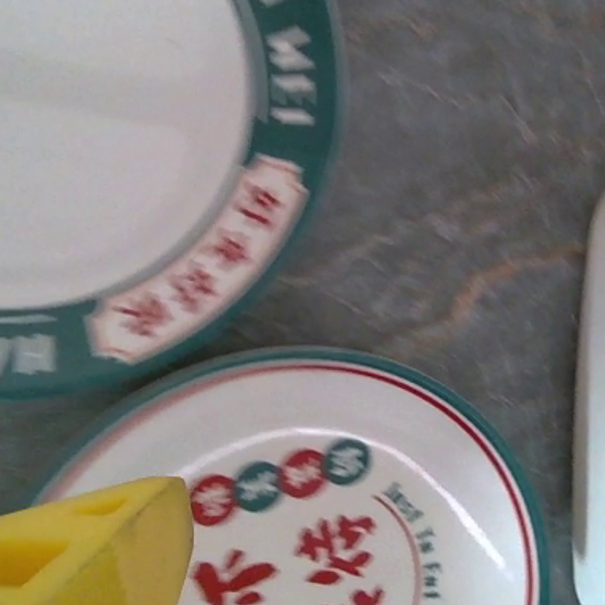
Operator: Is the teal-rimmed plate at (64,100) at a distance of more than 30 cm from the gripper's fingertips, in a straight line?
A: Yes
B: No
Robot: B
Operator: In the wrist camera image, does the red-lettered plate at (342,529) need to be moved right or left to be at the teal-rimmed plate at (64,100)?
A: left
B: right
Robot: A
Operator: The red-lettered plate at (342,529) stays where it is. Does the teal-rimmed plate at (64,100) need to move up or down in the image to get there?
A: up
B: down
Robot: B
